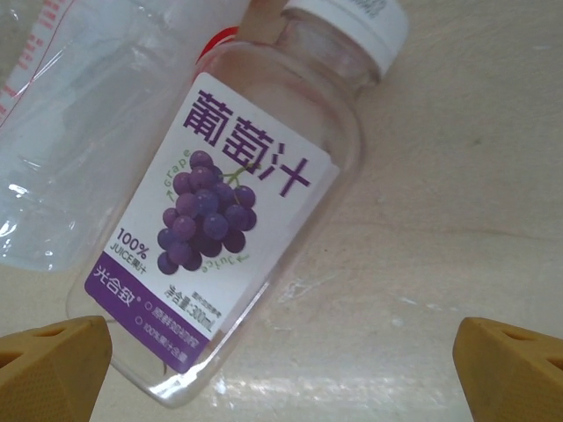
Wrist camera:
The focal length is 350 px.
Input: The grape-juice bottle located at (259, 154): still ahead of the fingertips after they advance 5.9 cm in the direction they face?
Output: no
